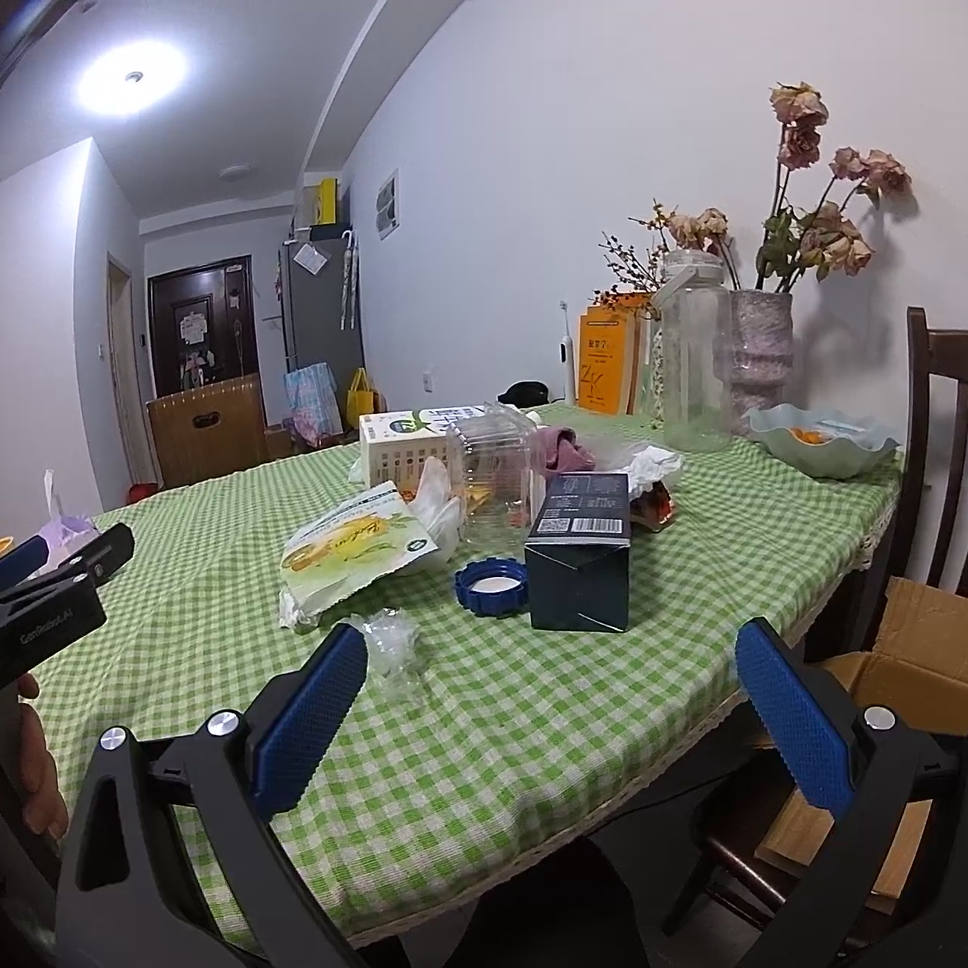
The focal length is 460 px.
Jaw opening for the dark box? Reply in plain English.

2.3 in or so.

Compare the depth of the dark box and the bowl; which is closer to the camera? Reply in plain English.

Closer: the dark box

